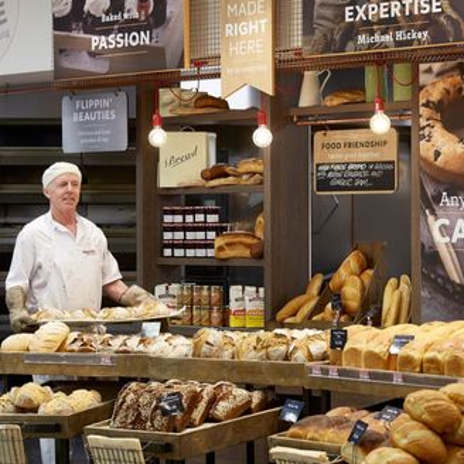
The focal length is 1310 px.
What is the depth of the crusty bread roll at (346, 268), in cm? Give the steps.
Edges: (365, 253), (331, 291)
Actual size ≈ 31.2 cm
Apparent size = √((365 - 331)² + (291 - 253)²) = 51 px
Depth = focal length × actual size / apparent size = 1310 × 31.2 / 51 = 801.4 cm
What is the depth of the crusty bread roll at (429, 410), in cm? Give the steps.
Edges: (408, 395), (459, 425)
Actual size ≈ 19.5 cm
Apparent size = √((459 - 408)² + (425 - 395)²) = 59 px
Depth = focal length × actual size / apparent size = 1310 × 19.5 / 59 = 433.0 cm
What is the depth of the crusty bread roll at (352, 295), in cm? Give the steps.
Edges: (355, 275), (347, 315)
Actual size ≈ 24.0 cm
Apparent size = √((355 - 347)² + (315 - 275)²) = 41 px
Depth = focal length × actual size / apparent size = 1310 × 24.0 / 41 = 766.8 cm
